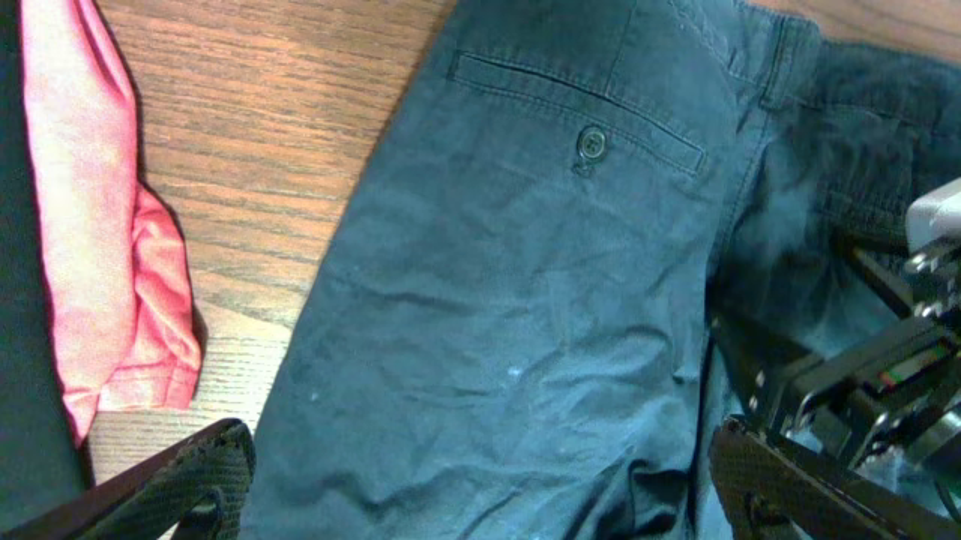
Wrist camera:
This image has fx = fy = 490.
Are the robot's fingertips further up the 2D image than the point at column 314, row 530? yes
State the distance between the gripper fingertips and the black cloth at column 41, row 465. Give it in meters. 0.238 meters
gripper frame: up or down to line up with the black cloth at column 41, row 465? down
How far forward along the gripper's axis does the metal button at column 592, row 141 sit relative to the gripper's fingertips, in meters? 0.186 meters
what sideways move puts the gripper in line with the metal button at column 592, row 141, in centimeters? right 5.6 centimeters
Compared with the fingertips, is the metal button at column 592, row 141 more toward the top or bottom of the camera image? top
